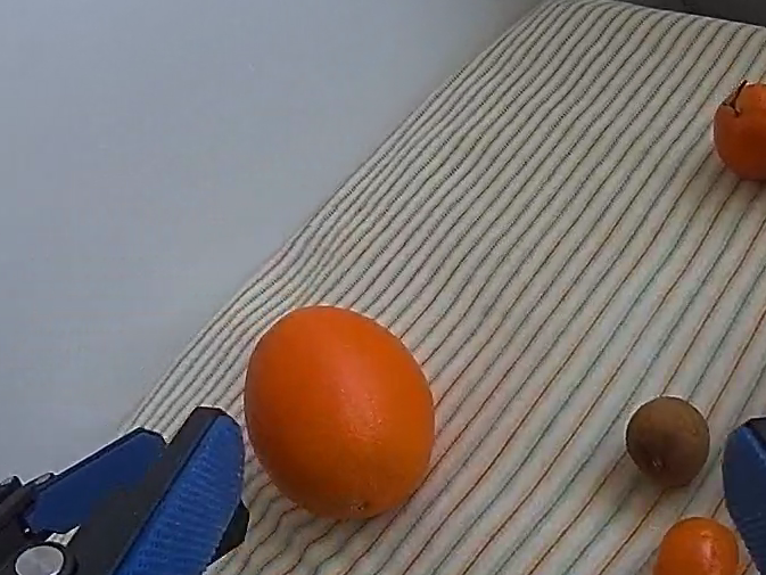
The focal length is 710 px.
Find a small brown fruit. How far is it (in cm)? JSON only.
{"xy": [666, 441], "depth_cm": 19.9}
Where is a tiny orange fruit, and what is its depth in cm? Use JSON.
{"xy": [697, 565], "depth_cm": 17.0}
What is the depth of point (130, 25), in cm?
28.0
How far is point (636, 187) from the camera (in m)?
0.29
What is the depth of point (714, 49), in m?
0.33
